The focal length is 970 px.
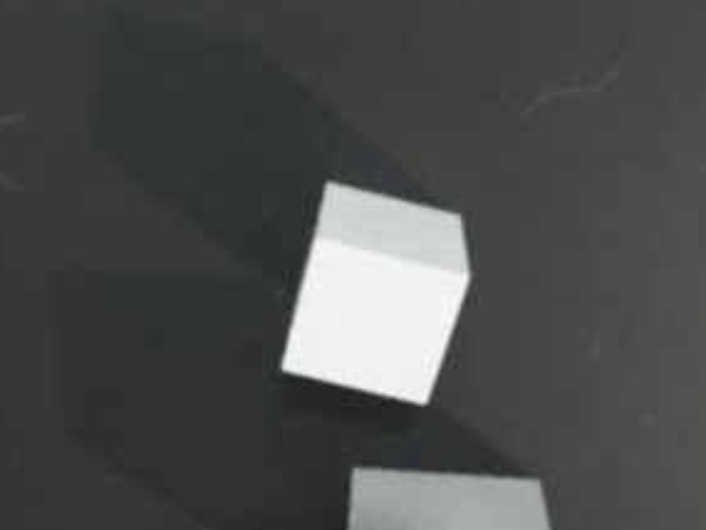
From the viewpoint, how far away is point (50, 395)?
0.258 metres

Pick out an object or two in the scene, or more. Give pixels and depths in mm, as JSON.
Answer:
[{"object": "block", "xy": [377, 293], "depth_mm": 204}]

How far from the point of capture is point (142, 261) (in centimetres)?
24.0

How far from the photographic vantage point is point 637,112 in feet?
0.717

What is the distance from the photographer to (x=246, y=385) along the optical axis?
254 mm
